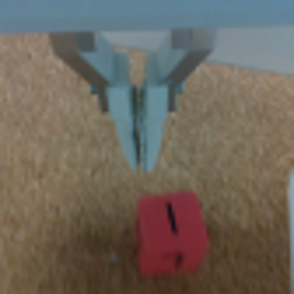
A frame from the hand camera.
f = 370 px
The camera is 8.5 in above the work surface.
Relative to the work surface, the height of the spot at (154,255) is 1.1 in.
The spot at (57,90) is 0.0 in above the work surface.
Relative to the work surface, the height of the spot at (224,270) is 0.0 in.
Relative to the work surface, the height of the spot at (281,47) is 0.7 in.
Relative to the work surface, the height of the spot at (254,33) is 0.9 in.
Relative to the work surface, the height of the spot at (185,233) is 1.4 in.
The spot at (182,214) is 1.4 in above the work surface.
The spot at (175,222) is 1.3 in above the work surface.
